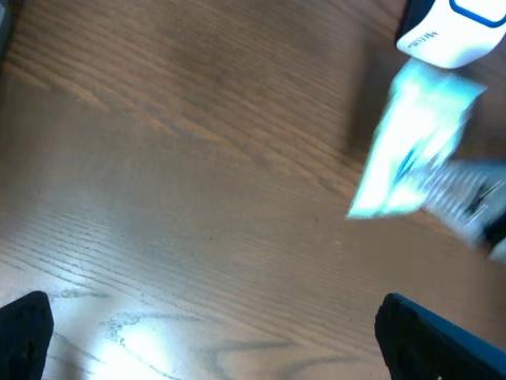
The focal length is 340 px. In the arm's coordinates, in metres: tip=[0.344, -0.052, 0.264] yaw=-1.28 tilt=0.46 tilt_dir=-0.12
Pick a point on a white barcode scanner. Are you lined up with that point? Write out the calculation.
White barcode scanner: pixel (452, 30)
Spot straight below the gripper: (159, 211)
Error right in the picture: about 0.296 m
Error up in the picture: about 0.194 m
Picture right, in the arm's axes = (cos(yaw), sin(yaw)) = (cos(-1.28), sin(-1.28)) = (0.287, -0.958)
Picture up, in the arm's axes = (-sin(yaw), cos(yaw)) = (0.958, 0.287)
Move = error right * picture right + error up * picture up = 0.296 * (0.287, -0.958) + 0.194 * (0.958, 0.287) = (0.271, -0.228) m
New position = tip + move = (0.344, -0.052) + (0.271, -0.228) = (0.615, -0.280) m
Length of the move = sqrt(0.271^2 + (-0.228)^2) = 0.354 m
Lined up (within 0.02 m)? 0.354 >= 0.02, so no
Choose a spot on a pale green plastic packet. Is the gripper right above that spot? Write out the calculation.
Pale green plastic packet: pixel (433, 95)
Spot straight below the gripper: (159, 211)
Error right in the picture: about 0.234 m
Error up in the picture: about 0.114 m
Picture right, in the arm's axes = (cos(yaw), sin(yaw)) = (cos(-1.28), sin(-1.28)) = (0.287, -0.958)
Picture up, in the arm's axes = (-sin(yaw), cos(yaw)) = (0.958, 0.287)
Move = error right * picture right + error up * picture up = 0.234 * (0.287, -0.958) + 0.114 * (0.958, 0.287) = (0.176, -0.191) m
New position = tip + move = (0.344, -0.052) + (0.176, -0.191) = (0.520, -0.243) m
Length of the move = sqrt(0.176^2 + (-0.191)^2) = 0.260 m
Lined up (within 0.02 m)? 0.260 >= 0.02, so no
